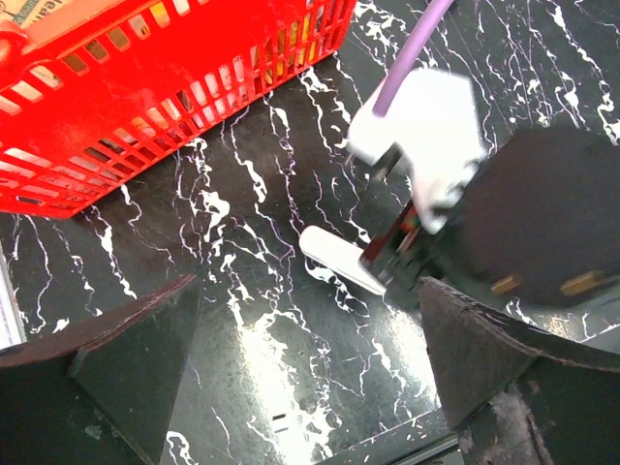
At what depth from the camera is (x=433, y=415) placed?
0.394 m

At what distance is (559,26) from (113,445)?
1.987 ft

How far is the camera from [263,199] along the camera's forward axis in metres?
0.426

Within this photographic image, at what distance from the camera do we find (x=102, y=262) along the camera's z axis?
41.2 centimetres

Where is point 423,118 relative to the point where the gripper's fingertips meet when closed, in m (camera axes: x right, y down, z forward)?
(0.056, -0.076, 0.033)

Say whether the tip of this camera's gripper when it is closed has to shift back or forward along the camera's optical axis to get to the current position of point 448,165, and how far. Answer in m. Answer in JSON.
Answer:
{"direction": "forward", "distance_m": 0.036}

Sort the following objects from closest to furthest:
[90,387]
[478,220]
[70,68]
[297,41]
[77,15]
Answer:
[90,387] < [478,220] < [77,15] < [70,68] < [297,41]

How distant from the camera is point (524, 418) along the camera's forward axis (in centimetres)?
7.5

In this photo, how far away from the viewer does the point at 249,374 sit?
1.293 ft

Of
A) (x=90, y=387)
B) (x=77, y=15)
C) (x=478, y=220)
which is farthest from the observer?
(x=77, y=15)

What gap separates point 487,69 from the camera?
0.455 meters

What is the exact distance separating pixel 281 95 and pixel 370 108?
28.4 centimetres

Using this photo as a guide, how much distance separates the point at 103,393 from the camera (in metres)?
0.081

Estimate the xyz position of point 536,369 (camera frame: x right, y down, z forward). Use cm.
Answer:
(4.3, 2.5, 7.1)

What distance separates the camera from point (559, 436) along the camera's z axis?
6.6cm

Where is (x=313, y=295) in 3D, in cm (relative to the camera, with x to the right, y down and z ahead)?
(0.2, 6.5, 40.8)

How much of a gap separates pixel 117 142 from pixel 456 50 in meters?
0.400

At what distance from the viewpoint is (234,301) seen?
0.406 metres

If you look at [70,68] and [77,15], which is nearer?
[77,15]

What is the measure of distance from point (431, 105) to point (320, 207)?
247 mm

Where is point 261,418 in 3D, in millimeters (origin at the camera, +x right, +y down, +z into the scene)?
(-52, 188, 387)

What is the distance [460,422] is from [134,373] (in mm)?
90

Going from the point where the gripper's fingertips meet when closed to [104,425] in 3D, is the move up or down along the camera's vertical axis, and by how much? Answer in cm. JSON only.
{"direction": "down", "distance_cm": 2.2}

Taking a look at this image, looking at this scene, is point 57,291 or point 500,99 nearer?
point 57,291

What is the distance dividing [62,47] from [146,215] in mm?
230

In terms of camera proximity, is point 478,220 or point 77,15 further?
point 77,15

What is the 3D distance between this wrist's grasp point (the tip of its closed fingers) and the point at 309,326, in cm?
26.5
